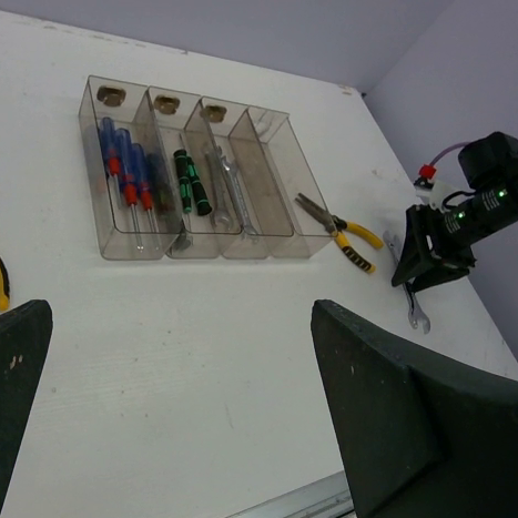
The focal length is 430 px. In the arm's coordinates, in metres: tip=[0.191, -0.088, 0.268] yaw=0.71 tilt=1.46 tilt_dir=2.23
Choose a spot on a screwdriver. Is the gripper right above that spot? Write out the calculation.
Screwdriver: pixel (123, 144)
Spot straight below the gripper: (57, 440)
Gap right in the picture: about 0.022 m
Gap up in the picture: about 0.351 m
Picture right, in the arm's axes = (cos(yaw), sin(yaw)) = (cos(0.71), sin(0.71)) = (0.758, 0.652)
Picture up, in the arm's axes = (-sin(yaw), cos(yaw)) = (-0.652, 0.758)
Move = gap right * picture right + gap up * picture up = 0.022 * (0.758, 0.652) + 0.351 * (-0.652, 0.758) = (-0.212, 0.280) m
Target = tip + move = (0.191, -0.088) + (-0.212, 0.280) = (-0.021, 0.192) m
Distance to move = sqrt((-0.212)^2 + 0.280^2) = 0.351 m
Lined up (within 0.02 m)? 0.351 >= 0.02, so no
